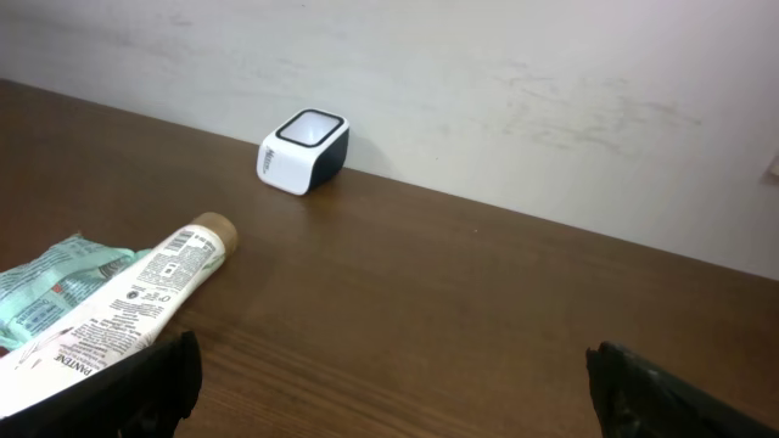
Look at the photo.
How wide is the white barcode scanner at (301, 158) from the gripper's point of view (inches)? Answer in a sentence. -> The estimated width of the white barcode scanner at (301, 158) is 4.8 inches.
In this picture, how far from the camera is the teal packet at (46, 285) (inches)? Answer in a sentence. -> Relative to the camera, the teal packet at (46, 285) sits at a depth of 10.6 inches.
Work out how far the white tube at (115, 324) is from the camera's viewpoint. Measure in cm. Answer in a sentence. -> The white tube at (115, 324) lies at roughly 26.6 centimetres from the camera.
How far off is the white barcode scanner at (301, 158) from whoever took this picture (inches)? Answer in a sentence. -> From the viewpoint of this photo, the white barcode scanner at (301, 158) is 20.7 inches away.
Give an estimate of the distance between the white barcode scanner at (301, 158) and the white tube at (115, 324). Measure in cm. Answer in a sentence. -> The direct distance between the white barcode scanner at (301, 158) and the white tube at (115, 324) works out to 30.8 centimetres.
